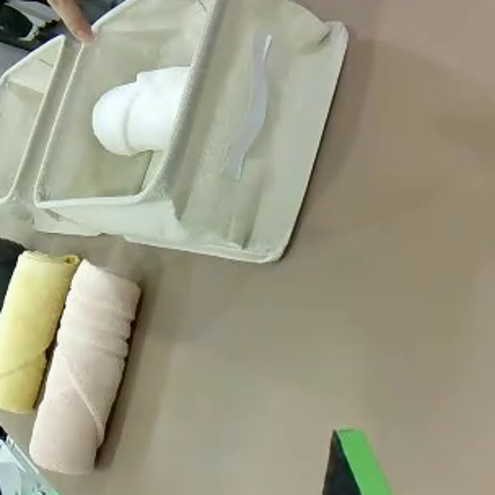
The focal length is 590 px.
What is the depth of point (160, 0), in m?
0.519
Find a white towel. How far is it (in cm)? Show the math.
Location: (87, 372)
Endpoints: (59, 471), (111, 274)
Size in pixels = √((111 − 59)² + (471 − 274)²) = 204 px
Real size ≈ 20.8 cm
Distance from the camera = focal length × real size / size in pixels = 590 × 20.8 / 204 = 60.2 cm
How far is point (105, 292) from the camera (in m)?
0.584
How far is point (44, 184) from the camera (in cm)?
62.0
